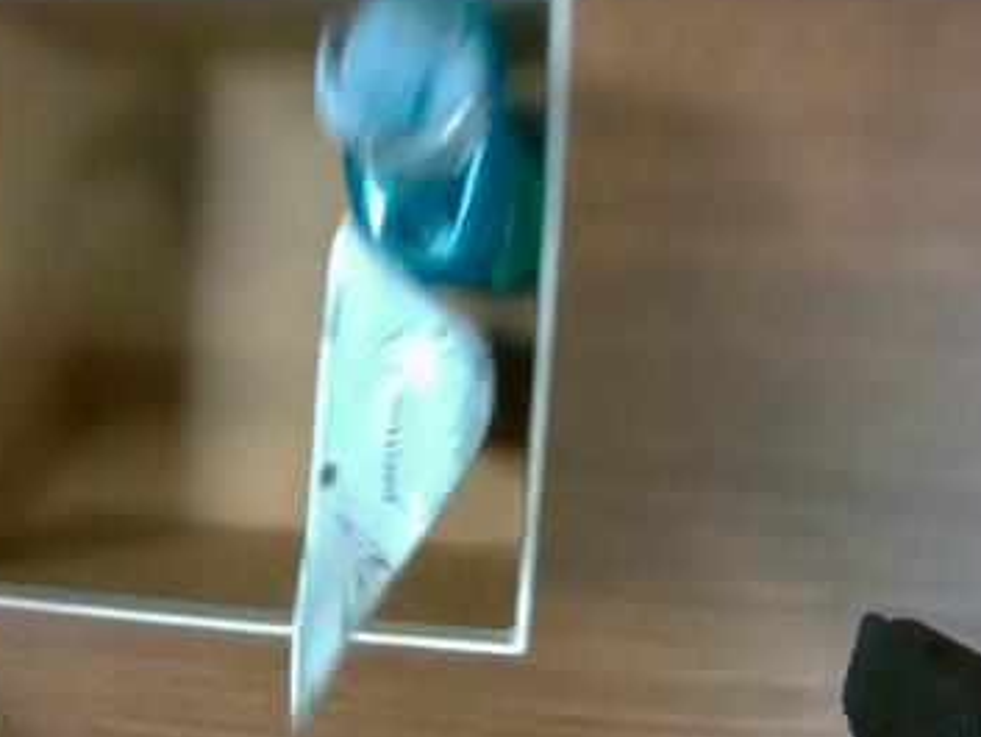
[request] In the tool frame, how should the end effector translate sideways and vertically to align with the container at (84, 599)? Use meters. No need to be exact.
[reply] left: 0.10 m, down: 0.10 m
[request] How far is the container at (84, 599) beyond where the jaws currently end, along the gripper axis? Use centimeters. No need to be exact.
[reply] roughly 12 cm
